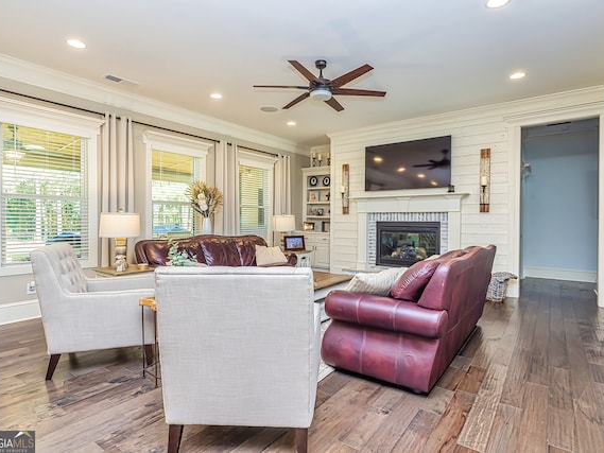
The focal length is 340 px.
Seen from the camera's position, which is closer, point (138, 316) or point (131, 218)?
point (138, 316)

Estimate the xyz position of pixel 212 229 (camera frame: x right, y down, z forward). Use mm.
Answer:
(-1440, 51, 5616)

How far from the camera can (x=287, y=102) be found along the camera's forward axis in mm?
4766

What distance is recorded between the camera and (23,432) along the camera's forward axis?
1.79 m

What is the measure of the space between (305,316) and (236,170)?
16.0ft

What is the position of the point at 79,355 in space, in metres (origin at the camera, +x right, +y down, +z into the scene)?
(-1.81, 1.05, 2.83)

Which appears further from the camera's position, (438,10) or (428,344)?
(438,10)

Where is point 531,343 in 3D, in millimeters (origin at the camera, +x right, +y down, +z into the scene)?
(2066, 1051, 3067)

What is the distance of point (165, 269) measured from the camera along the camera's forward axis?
1398 millimetres

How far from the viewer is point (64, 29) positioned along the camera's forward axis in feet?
9.77

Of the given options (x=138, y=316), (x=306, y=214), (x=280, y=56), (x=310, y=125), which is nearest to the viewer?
(x=138, y=316)

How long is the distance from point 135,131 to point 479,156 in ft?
16.0

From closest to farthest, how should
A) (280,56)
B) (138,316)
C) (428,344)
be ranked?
(428,344), (138,316), (280,56)

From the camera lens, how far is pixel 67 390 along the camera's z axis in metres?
2.23

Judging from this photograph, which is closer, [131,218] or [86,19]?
[86,19]

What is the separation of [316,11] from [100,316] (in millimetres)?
2763

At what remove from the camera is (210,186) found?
5.57 metres

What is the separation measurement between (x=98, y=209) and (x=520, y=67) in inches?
201

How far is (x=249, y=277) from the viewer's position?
1.38 meters

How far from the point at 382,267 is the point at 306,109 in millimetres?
2897

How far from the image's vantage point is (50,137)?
13.0ft

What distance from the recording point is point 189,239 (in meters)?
4.69

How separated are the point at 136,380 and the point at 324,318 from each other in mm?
1893
